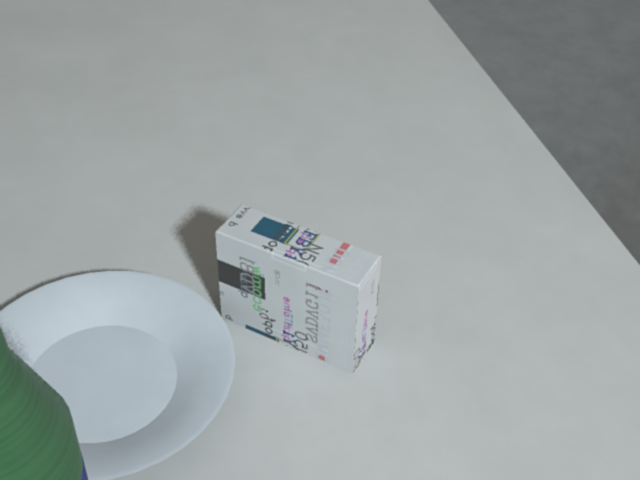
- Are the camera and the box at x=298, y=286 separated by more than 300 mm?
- yes
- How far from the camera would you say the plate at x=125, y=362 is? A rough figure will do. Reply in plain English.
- Seen from the camera, the plate at x=125, y=362 lies at a depth of 539 mm.
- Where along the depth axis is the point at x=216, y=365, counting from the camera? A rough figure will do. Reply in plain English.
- Along the camera's viewing axis, the point at x=216, y=365 is 525 mm out.
